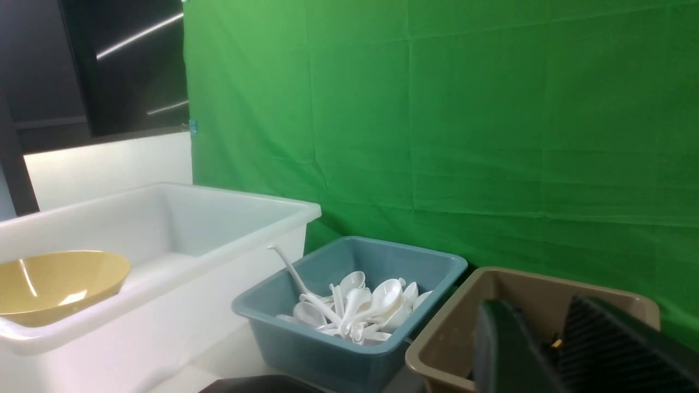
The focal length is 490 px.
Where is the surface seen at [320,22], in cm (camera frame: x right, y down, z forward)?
(-3.9, -24.6, 67.9)

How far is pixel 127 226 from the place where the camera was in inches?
33.42

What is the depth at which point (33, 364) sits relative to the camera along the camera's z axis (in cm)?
43.1

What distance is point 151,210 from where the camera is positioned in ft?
2.894

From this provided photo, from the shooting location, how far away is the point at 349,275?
0.718 meters

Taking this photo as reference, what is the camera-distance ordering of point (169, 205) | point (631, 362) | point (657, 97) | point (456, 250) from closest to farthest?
point (631, 362) → point (657, 97) → point (456, 250) → point (169, 205)

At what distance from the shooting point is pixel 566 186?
0.555 metres

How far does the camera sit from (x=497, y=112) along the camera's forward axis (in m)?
0.573

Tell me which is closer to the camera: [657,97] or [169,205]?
[657,97]

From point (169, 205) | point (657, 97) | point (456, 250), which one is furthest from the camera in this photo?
point (169, 205)

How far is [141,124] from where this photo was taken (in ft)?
3.324

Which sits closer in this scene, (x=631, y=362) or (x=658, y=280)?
(x=631, y=362)

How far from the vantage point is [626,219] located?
20.87 inches

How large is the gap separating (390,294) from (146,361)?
0.949 ft

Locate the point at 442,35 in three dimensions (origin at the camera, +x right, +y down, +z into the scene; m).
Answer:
(0.111, -0.197, 0.586)

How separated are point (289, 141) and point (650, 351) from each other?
2.329 feet

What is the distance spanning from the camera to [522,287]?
1.905 feet

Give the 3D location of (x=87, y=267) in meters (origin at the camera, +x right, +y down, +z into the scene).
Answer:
(-0.350, 0.088, 0.666)

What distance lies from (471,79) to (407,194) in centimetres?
17.7

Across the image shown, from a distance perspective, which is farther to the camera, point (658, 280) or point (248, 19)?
point (248, 19)

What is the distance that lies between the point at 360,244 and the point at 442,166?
0.178 metres

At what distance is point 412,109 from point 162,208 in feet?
1.673

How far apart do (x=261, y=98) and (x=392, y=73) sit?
242mm
